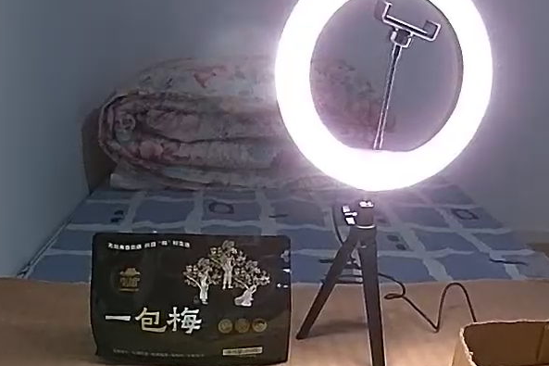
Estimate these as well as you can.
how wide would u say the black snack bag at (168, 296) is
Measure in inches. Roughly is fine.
Roughly 6 inches.

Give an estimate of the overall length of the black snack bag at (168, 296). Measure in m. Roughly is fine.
About 0.23 meters.

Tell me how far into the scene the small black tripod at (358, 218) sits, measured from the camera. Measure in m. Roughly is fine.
Around 0.66 meters.

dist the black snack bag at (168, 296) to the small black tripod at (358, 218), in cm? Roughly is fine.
That's roughly 24 centimeters.

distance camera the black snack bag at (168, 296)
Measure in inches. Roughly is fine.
Depth: 26 inches.

